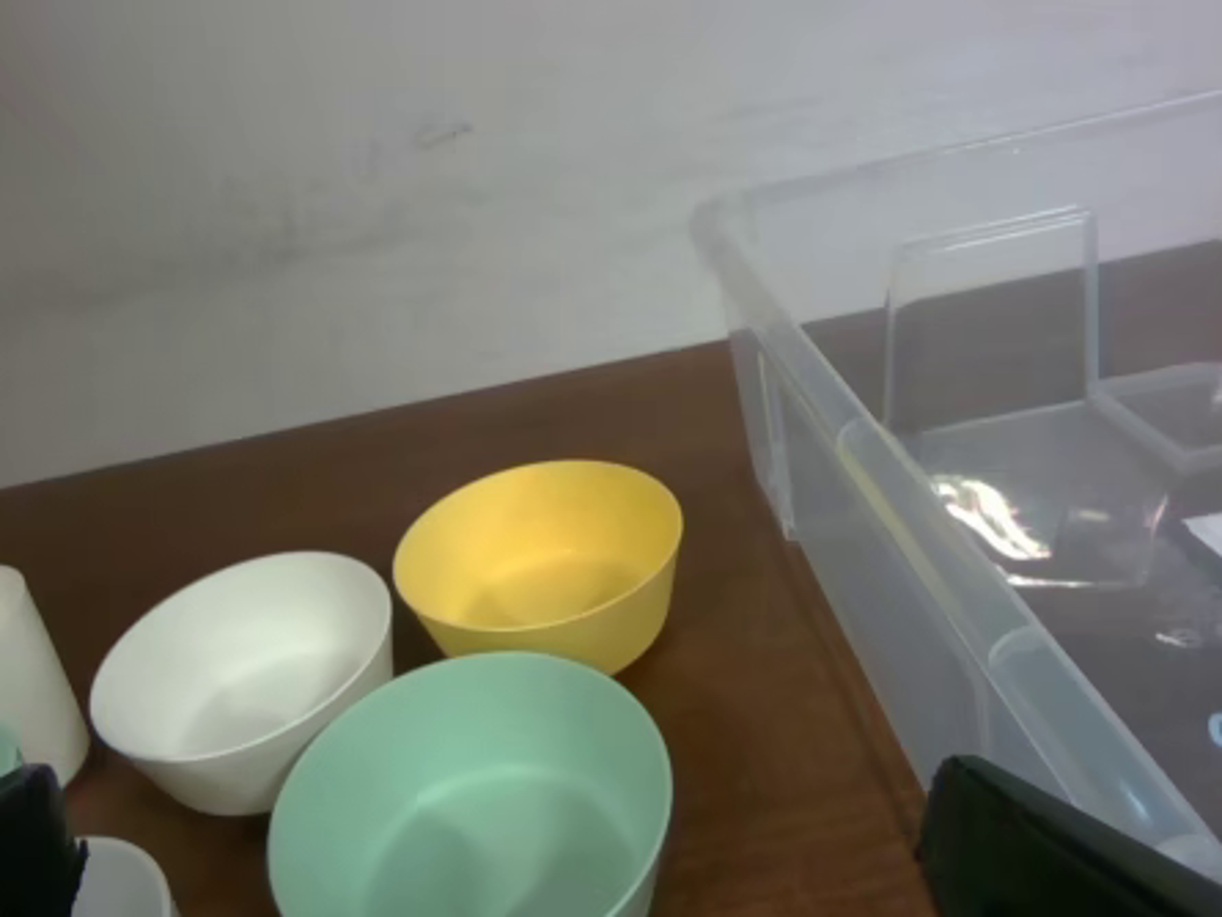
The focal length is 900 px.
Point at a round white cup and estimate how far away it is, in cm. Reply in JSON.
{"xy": [251, 657], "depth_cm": 39.3}
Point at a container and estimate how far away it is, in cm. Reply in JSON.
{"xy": [1058, 314], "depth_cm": 43.3}
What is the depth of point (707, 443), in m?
0.499
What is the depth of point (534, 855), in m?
0.287
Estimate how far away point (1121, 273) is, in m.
0.423
